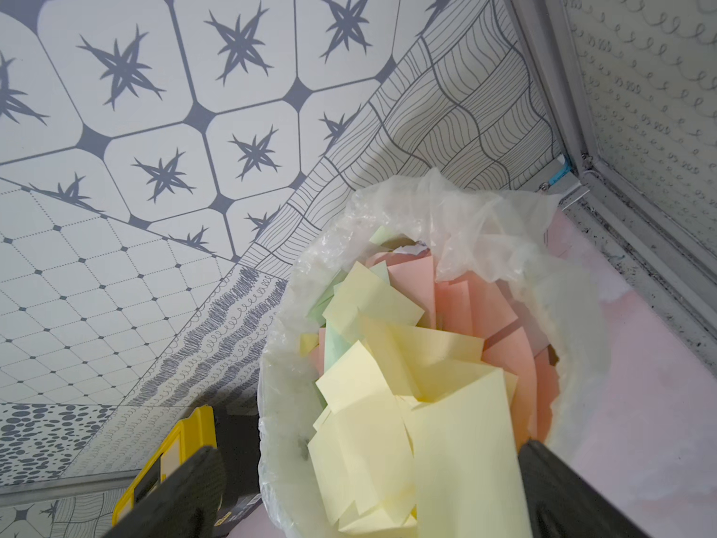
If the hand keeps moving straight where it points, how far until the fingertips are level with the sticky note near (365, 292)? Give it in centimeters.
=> 15 cm
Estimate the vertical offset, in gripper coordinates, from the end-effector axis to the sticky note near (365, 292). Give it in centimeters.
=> 3 cm down
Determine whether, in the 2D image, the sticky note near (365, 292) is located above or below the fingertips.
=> above
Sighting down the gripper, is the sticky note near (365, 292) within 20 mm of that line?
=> no
